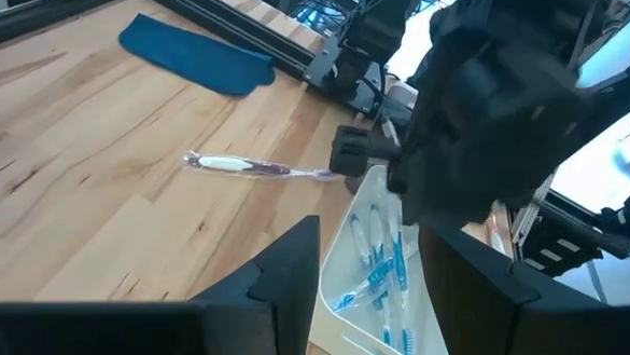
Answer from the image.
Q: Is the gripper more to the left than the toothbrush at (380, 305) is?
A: yes
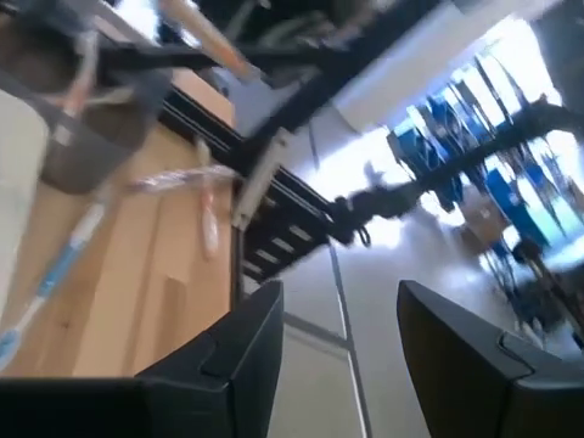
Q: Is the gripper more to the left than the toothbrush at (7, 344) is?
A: no
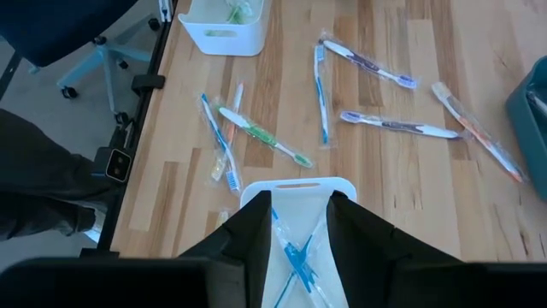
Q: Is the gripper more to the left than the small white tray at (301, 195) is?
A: yes
